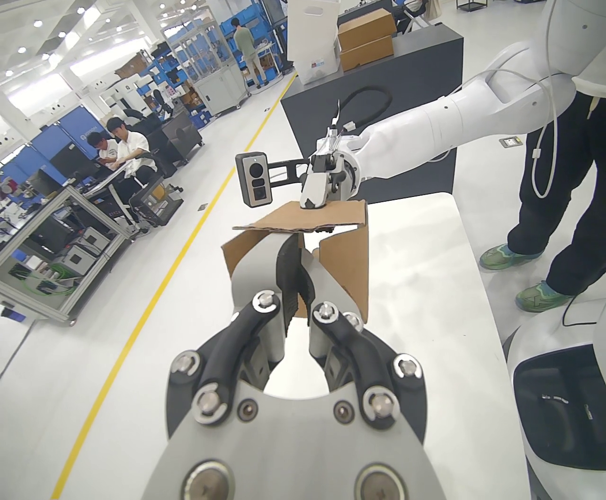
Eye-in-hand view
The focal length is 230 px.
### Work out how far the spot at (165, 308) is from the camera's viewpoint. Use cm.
around 180.0 cm

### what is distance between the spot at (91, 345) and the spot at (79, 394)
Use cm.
around 42.4 cm

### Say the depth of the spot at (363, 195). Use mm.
around 1401 mm

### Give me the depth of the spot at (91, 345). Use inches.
around 74.2 in

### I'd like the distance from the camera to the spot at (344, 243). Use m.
around 0.147 m

